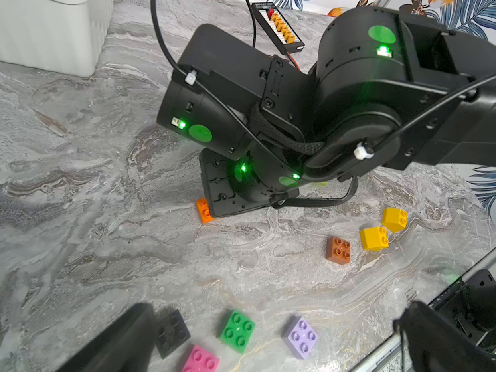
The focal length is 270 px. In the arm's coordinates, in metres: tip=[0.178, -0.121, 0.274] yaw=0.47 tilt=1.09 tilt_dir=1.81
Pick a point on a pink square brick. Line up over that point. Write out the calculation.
Pink square brick: at (200, 367)
Spot straight below the gripper: (186, 340)
Error right in the image ≈ 0.020 m
Error up in the image ≈ -0.023 m
Image right, in the arm's axes = (cos(yaw), sin(yaw)) = (cos(0.47), sin(0.47)) = (0.892, 0.453)
Image up, in the arm's axes = (-sin(yaw), cos(yaw)) = (-0.453, 0.892)
Move = error right * image right + error up * image up = 0.020 * (0.892, 0.453) + (-0.023) * (-0.453, 0.892) = (0.028, -0.011) m
Goal = tip + move = (0.178, -0.121) + (0.028, -0.011) = (0.206, -0.132) m
Distance to move = sqrt(0.028^2 + (-0.011)^2) = 0.030 m
Lined up already (within 0.02 m)? 0.030 >= 0.02, so no
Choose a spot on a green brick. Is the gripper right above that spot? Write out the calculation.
Green brick: at (237, 331)
Spot straight below the gripper: (186, 340)
Error right in the image ≈ 0.056 m
Error up in the image ≈ 0.009 m
Image right, in the arm's axes = (cos(yaw), sin(yaw)) = (cos(0.47), sin(0.47)) = (0.892, 0.453)
Image up, in the arm's axes = (-sin(yaw), cos(yaw)) = (-0.453, 0.892)
Move = error right * image right + error up * image up = 0.056 * (0.892, 0.453) + 0.009 * (-0.453, 0.892) = (0.046, 0.033) m
Goal = tip + move = (0.178, -0.121) + (0.046, 0.033) = (0.224, -0.088) m
Distance to move = sqrt(0.046^2 + 0.033^2) = 0.057 m
Lined up (within 0.02 m)? 0.057 >= 0.02, so no
